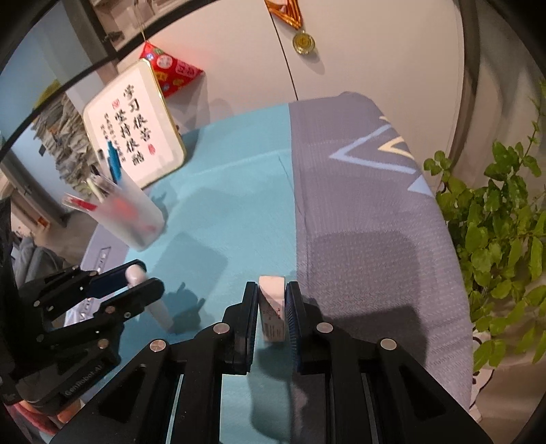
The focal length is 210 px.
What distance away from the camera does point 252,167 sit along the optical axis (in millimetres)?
273

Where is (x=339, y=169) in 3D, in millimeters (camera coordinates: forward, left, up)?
(225, -79, 73)

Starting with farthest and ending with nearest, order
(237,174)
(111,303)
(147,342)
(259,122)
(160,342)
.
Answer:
(259,122) > (237,174) > (147,342) > (111,303) > (160,342)

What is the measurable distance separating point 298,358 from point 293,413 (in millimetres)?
91

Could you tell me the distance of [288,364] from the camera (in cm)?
13.3

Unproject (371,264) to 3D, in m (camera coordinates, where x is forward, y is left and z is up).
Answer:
(0.159, -0.083, -0.026)

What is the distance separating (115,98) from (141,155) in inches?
5.46

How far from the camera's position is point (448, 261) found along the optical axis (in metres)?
0.134

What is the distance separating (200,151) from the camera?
0.351m

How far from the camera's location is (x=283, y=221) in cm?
20.9

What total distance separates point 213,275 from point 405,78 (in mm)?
650

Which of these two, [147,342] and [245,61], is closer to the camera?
[147,342]

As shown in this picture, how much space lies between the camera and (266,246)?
0.199 meters

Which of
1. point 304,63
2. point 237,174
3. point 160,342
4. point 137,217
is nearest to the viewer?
point 160,342

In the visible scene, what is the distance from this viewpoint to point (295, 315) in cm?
8.9

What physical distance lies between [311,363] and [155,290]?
12.1 centimetres

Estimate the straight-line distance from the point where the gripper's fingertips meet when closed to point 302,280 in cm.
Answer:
4.7

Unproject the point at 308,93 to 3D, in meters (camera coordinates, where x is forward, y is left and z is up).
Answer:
(0.484, -0.104, 0.389)

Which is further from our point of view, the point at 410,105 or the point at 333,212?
the point at 410,105

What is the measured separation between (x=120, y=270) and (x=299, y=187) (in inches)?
7.69

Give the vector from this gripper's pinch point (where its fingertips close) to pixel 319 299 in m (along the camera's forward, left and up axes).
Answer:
(0.027, -0.037, -0.015)

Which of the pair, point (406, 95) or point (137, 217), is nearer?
point (137, 217)

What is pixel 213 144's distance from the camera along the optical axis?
1.143 ft

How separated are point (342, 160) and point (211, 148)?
231mm

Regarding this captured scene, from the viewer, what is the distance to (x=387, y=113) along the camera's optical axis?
0.480m

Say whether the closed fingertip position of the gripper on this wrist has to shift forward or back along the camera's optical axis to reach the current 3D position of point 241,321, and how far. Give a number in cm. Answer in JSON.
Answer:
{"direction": "back", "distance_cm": 4.6}

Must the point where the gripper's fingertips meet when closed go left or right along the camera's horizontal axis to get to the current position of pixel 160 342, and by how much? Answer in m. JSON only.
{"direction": "left", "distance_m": 0.043}
